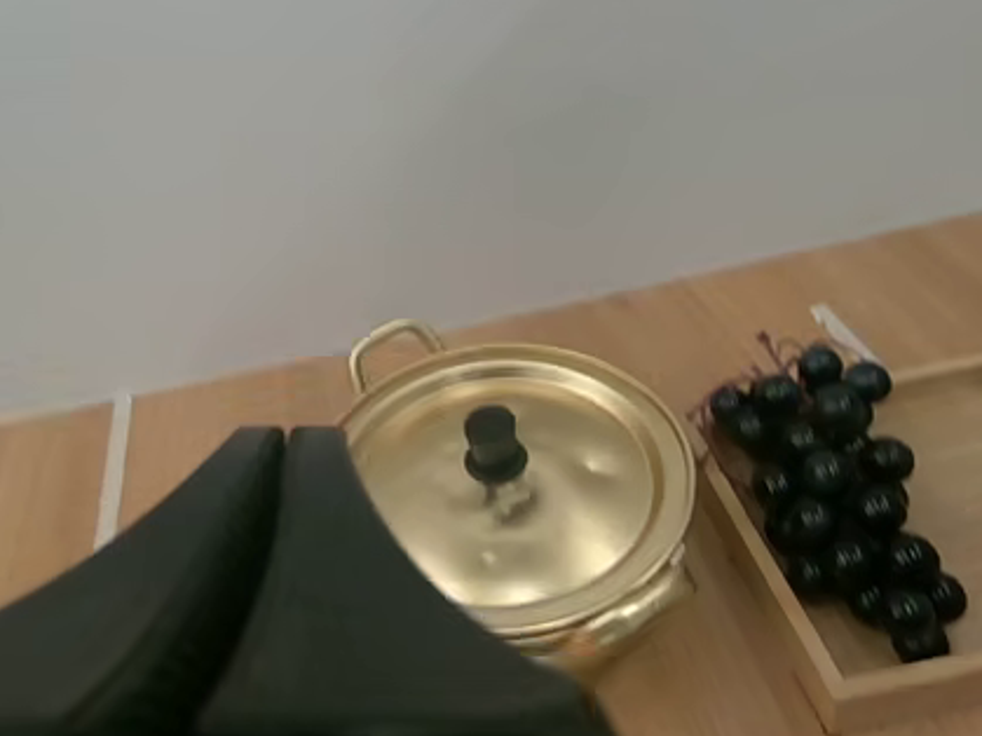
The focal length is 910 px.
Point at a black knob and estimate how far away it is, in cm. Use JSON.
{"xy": [498, 455], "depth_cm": 37.6}
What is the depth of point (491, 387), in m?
0.422
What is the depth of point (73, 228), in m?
0.542
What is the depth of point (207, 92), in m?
0.505
